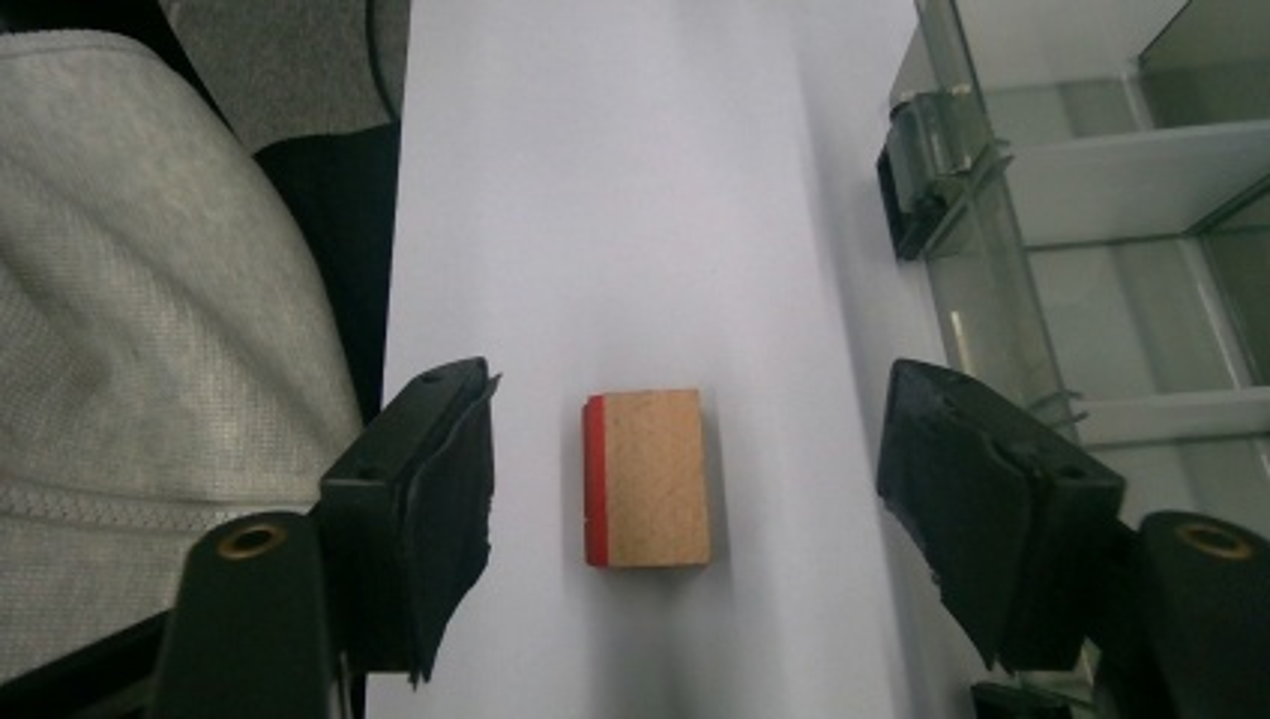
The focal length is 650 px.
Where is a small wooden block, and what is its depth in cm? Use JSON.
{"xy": [645, 477], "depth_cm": 13.1}
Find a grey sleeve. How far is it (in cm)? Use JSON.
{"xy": [136, 346], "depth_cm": 18.2}
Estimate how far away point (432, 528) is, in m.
0.074
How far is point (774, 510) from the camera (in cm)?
14.3
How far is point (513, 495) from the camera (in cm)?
14.8
